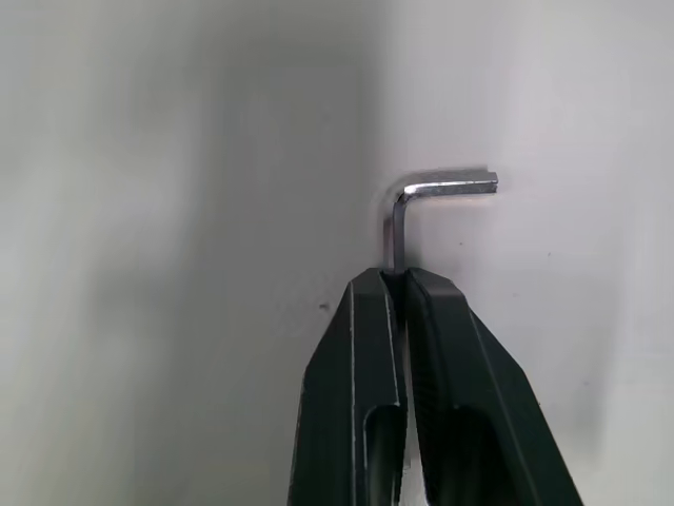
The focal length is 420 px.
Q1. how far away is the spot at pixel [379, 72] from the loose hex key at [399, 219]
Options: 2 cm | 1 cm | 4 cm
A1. 4 cm

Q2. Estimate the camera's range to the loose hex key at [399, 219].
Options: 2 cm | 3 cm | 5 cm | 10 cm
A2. 10 cm

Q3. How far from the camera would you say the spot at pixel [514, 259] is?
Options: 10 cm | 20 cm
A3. 10 cm

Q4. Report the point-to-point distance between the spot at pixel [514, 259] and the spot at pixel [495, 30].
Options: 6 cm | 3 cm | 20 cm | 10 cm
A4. 6 cm

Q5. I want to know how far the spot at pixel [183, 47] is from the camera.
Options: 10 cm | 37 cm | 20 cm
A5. 10 cm

